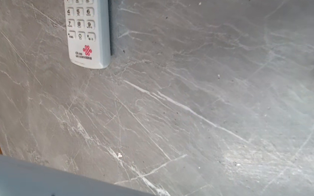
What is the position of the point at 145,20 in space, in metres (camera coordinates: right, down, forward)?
(-0.012, -0.064, 0.219)

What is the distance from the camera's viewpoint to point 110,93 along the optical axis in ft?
0.893

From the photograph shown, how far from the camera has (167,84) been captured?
0.749 ft

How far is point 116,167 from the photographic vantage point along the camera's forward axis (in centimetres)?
30.8

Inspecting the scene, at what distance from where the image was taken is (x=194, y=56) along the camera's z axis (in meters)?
0.206

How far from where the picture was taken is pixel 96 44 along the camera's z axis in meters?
0.229

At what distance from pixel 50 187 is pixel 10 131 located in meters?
0.451

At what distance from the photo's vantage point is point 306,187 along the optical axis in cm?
19.3

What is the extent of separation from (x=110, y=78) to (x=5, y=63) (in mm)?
246

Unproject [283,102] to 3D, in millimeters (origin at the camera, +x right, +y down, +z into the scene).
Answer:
(82, 3, 183)

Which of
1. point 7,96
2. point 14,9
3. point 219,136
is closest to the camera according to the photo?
point 219,136

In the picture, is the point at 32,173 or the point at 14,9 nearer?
the point at 32,173

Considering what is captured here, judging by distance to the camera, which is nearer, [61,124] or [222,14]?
[222,14]

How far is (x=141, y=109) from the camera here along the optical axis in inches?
10.03

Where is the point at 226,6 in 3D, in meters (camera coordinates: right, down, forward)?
(0.046, -0.059, 0.182)

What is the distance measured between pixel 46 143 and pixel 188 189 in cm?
25.6

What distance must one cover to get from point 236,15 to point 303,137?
88mm

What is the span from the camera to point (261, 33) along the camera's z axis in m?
0.176

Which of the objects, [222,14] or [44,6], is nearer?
[222,14]

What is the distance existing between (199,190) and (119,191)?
5.95 inches

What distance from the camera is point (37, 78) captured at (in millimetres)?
350

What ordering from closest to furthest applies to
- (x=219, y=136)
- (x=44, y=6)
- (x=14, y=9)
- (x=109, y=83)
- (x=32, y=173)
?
(x=32, y=173) → (x=219, y=136) → (x=109, y=83) → (x=44, y=6) → (x=14, y=9)

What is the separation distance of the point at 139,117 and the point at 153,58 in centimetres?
6.3
